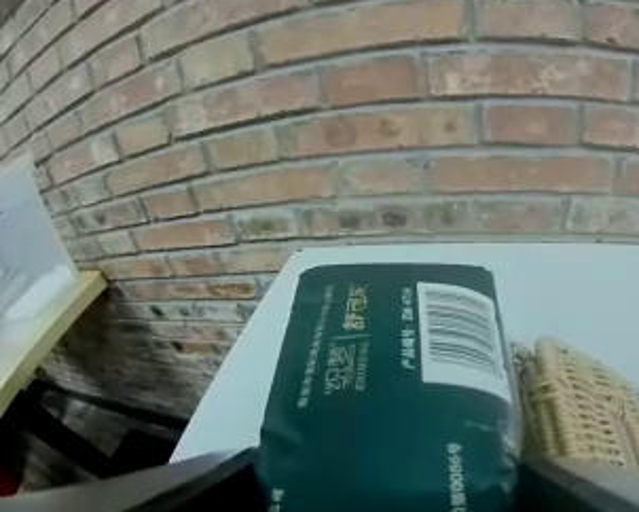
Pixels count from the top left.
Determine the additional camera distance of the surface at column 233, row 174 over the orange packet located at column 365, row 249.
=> I can't answer that: there isn't an orange packet in the photo.
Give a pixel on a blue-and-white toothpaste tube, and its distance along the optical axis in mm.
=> I can't spot any blue-and-white toothpaste tube.
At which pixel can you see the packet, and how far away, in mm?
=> column 392, row 405, 89 mm
